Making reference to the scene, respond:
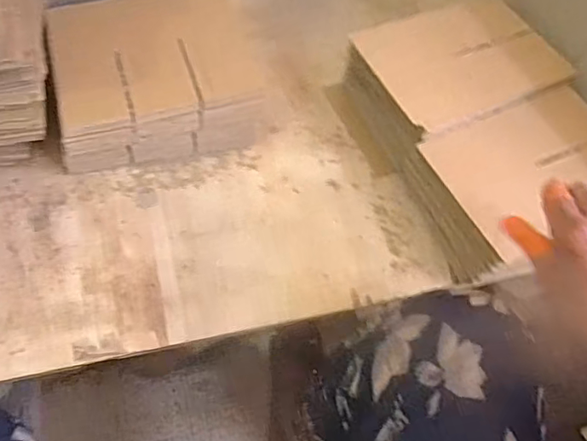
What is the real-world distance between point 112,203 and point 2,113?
0.493 ft

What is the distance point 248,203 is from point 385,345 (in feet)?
0.711

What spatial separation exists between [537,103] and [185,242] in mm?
417

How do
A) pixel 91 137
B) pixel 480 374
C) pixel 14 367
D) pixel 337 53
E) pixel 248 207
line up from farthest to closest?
pixel 337 53, pixel 248 207, pixel 91 137, pixel 14 367, pixel 480 374

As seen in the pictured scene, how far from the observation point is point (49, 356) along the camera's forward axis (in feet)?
1.594

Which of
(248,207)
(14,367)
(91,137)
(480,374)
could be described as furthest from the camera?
(248,207)

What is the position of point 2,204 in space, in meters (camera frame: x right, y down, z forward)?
(-0.334, -0.019, 0.545)

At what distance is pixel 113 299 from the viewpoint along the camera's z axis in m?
0.516

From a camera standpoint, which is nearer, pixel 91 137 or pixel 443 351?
pixel 443 351

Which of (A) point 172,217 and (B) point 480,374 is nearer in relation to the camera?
(B) point 480,374

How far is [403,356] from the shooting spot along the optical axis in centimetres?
46.5

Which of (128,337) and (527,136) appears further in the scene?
(527,136)

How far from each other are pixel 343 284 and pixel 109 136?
30.2cm

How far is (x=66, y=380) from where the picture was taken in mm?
763

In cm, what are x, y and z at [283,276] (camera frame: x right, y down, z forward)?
(-1.3, 6.0, 55.3)

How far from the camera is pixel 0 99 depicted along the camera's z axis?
0.482 meters

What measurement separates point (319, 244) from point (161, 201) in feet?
0.608

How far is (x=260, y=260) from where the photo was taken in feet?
1.842

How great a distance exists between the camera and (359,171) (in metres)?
0.638

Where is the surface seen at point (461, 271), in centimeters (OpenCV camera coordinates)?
(17.1, 5.4, 58.4)

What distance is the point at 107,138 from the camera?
1.795ft

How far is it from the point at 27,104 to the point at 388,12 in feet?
1.639

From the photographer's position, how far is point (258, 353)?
0.843 meters
